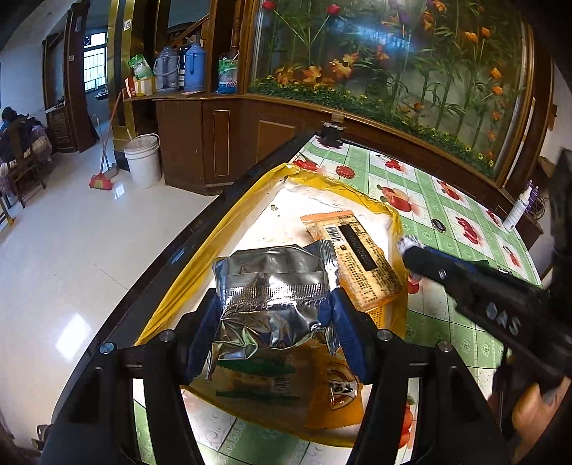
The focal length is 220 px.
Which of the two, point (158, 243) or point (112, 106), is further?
point (112, 106)

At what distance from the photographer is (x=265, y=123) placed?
121.5 cm

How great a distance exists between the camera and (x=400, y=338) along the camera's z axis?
69 mm

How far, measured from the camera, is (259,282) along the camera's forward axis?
0.110m

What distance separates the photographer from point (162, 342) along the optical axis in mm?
68

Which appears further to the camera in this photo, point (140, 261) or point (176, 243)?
point (140, 261)

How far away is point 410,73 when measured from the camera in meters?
0.797

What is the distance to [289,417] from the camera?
4.61 inches

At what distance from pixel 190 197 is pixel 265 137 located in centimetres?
68.8

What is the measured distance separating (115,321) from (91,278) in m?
1.193

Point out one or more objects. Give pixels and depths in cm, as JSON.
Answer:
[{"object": "yellow tray", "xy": [221, 229], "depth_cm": 20.0}, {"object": "silver foil snack bag", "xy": [271, 297], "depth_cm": 10.6}, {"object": "barcode", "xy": [334, 234], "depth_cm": 21.2}]

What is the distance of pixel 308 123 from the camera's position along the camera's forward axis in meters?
1.135

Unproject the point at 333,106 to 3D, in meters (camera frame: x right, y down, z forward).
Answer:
(0.327, -0.719, 1.061)

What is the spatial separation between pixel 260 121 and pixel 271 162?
0.989 meters

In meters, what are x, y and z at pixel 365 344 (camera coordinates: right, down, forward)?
(0.034, 0.041, 0.070)

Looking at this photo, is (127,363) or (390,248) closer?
(127,363)

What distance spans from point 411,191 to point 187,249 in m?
0.458

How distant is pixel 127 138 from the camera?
1.503 meters
